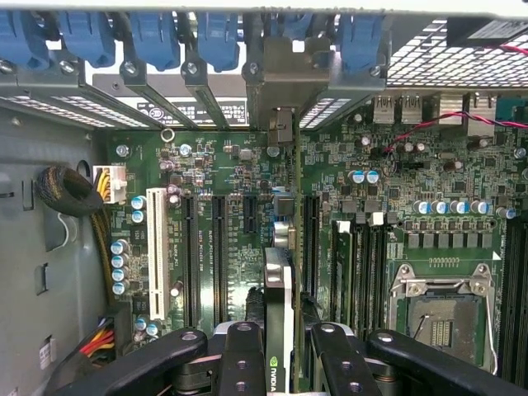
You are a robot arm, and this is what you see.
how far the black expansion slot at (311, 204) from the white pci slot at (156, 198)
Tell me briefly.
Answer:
Roughly 10.0 cm in a straight line.
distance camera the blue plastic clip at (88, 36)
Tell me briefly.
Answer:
The blue plastic clip at (88, 36) sits about 9.3 cm away.
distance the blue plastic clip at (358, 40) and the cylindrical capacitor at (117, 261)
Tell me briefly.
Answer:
~19.2 cm
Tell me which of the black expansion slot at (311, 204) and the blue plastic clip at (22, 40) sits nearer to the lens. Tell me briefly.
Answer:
The blue plastic clip is nearer the lens.
